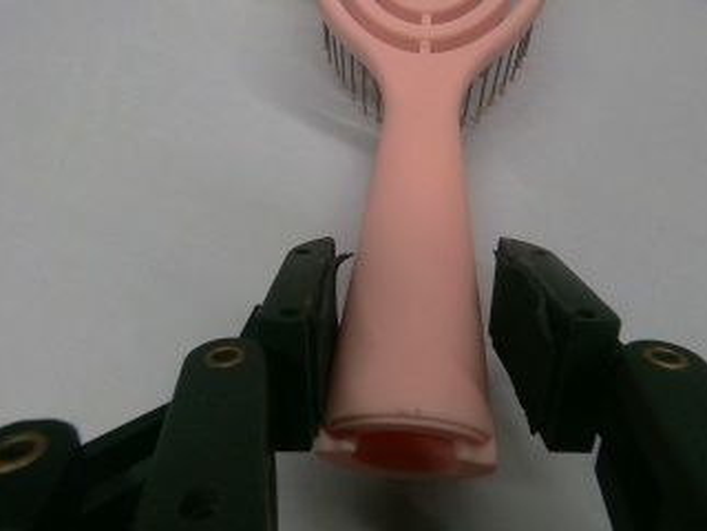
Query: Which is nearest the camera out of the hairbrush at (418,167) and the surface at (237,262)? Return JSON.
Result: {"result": "hairbrush at (418,167)"}
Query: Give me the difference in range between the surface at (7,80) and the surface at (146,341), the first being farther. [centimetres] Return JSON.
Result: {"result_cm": 4.9}
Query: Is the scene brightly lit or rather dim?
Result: It's rather dim, with soft, muted light and only faint shadows.
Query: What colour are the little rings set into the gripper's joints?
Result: Brass or gold
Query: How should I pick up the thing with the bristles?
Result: Hold it by its smooth handle, keeping clear of the bristles.
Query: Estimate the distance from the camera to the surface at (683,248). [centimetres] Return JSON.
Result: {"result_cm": 13.1}
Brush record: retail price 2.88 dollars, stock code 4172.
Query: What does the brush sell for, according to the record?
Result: 2.88 dollars
